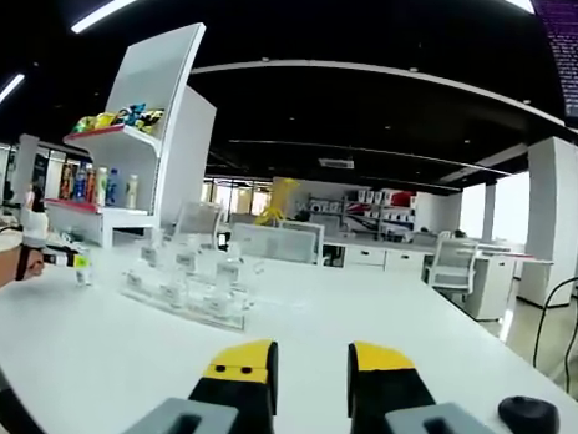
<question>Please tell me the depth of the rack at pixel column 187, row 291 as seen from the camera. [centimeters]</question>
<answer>50.5 cm</answer>
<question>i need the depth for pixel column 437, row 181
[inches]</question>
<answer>190.7 in</answer>
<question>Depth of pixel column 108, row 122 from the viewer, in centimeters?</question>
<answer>112.0 cm</answer>
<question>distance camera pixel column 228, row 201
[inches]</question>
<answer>209.3 in</answer>
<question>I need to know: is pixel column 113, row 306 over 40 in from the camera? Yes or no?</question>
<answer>no</answer>
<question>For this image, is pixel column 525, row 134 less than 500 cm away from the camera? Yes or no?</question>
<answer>yes</answer>
